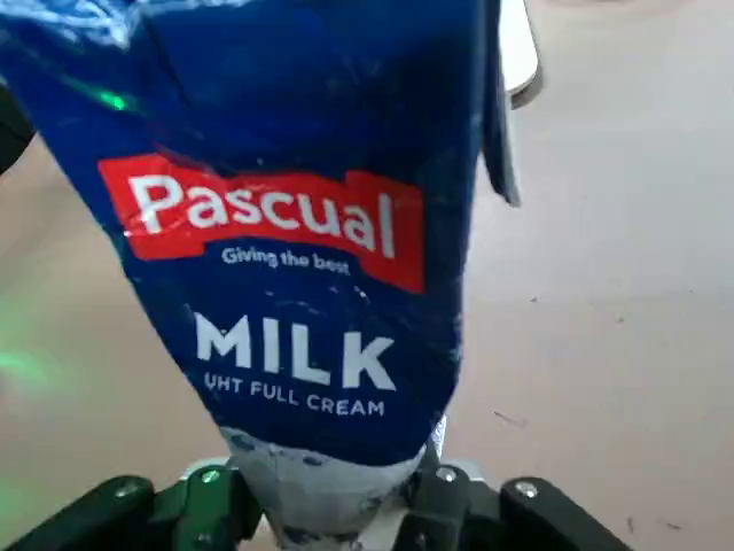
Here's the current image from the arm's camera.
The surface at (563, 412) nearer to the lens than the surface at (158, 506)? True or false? False
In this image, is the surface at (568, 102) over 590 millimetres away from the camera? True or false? False
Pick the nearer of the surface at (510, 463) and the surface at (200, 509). The surface at (200, 509)
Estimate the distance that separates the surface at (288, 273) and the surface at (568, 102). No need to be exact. Approx. 403 millimetres
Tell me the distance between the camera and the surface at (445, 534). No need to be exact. Approx. 79 millimetres
